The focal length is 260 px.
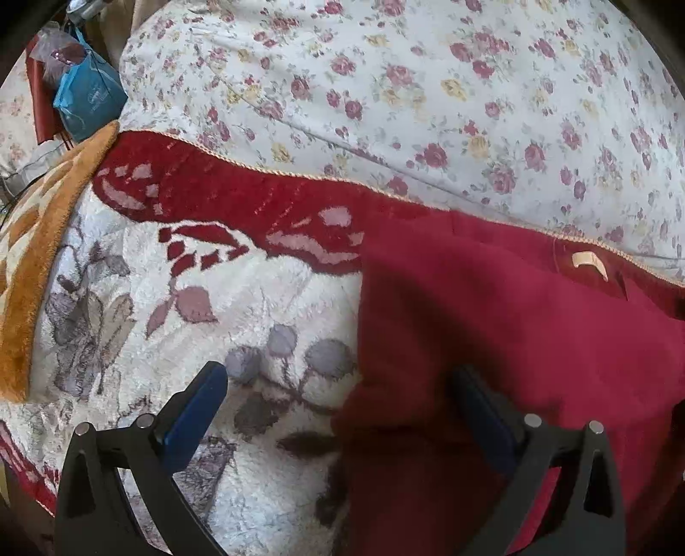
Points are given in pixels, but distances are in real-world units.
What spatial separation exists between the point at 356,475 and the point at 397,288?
10.1cm

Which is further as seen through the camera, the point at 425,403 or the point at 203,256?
the point at 203,256

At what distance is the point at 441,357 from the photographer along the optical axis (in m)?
0.117

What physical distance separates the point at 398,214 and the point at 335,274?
102mm

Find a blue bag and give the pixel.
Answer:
[88,99]

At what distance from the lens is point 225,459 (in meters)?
0.105

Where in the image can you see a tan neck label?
(589, 259)

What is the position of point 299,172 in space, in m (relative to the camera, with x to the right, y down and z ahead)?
(-0.045, -0.133, 0.285)

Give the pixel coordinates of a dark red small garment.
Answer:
(492,321)

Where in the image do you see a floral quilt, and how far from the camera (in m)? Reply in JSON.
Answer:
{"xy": [428, 86], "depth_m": 0.196}

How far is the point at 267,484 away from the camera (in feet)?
0.320

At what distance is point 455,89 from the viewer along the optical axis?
0.620 feet

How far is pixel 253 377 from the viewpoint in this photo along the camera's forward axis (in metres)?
0.133

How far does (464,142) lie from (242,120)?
25.7 cm

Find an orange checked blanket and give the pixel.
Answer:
[30,278]

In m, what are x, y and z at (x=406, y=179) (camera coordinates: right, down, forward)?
(0.071, -0.113, 0.255)

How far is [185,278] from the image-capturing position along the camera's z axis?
21.0 cm

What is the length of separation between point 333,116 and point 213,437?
0.295 meters

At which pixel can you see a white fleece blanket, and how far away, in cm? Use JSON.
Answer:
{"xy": [257, 308], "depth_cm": 16.0}

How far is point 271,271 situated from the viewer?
0.179 meters

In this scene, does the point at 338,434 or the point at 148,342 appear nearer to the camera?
the point at 338,434

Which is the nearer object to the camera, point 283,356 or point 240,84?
point 283,356

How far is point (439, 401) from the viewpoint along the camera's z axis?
10.4 centimetres
